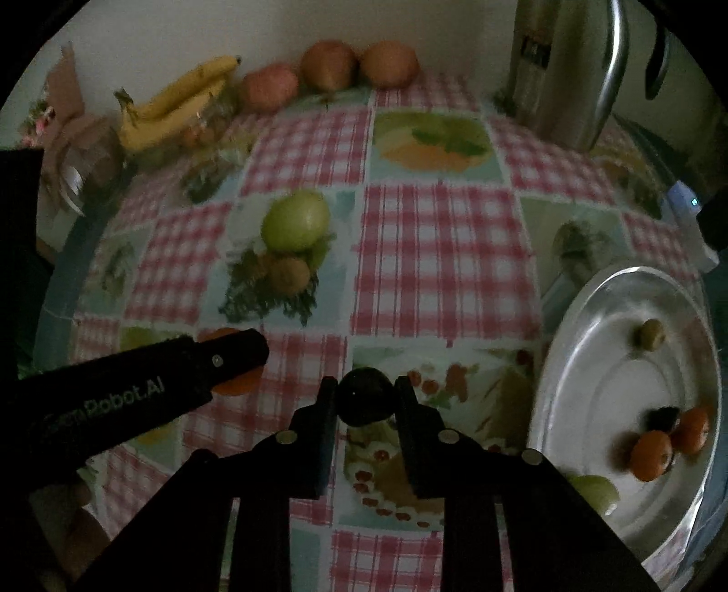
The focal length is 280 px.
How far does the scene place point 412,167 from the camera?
0.208m

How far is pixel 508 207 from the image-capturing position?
0.184 meters

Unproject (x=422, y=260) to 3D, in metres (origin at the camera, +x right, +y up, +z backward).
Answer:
(0.040, 0.034, -0.180)

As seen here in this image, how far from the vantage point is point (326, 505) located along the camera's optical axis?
139 mm

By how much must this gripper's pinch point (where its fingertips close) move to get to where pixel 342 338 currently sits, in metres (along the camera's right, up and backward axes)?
(-0.014, 0.020, -0.043)

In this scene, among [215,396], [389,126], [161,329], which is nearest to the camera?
[215,396]

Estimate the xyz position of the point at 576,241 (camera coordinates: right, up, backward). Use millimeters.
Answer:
(168, 55, -166)

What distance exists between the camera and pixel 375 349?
167 millimetres

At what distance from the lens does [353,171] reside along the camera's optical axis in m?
0.216

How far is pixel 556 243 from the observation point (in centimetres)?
16.9

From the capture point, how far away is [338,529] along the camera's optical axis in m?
0.132

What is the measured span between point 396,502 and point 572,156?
341mm

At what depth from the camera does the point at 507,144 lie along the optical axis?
0.677 feet

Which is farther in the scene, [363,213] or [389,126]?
[389,126]

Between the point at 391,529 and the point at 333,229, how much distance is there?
206 millimetres

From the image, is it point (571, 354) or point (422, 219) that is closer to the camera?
point (571, 354)

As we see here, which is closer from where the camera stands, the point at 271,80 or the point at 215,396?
the point at 215,396

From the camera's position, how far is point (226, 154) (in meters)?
0.263

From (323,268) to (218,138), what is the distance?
0.918 feet

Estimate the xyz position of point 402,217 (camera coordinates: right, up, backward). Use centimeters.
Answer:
(2.9, 6.9, -19.4)

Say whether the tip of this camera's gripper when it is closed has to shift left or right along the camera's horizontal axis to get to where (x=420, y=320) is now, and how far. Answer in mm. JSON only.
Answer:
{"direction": "right", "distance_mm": 34}

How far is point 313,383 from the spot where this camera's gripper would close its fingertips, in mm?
49

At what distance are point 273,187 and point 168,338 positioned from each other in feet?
0.530

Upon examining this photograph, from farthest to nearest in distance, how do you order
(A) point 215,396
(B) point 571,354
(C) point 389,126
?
(C) point 389,126 > (A) point 215,396 > (B) point 571,354

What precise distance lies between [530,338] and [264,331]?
6.90 inches

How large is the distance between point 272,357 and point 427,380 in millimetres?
99

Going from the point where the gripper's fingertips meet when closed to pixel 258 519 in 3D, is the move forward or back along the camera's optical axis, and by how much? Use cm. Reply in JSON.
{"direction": "back", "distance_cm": 8.1}
